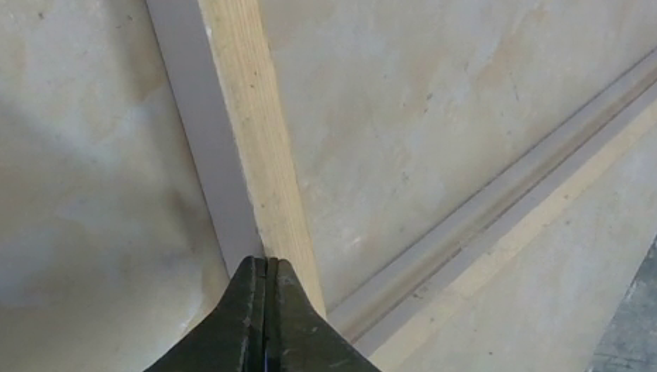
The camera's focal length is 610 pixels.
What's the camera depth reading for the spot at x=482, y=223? 10 inches
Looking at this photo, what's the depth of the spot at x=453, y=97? 9 inches
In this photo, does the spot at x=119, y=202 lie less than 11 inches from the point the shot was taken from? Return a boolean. true
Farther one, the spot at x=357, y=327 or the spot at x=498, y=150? the spot at x=498, y=150
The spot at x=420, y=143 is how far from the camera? 8 inches
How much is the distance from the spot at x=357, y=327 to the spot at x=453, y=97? 3 inches
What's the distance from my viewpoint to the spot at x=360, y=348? 8 inches
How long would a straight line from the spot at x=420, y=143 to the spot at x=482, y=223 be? 2 inches
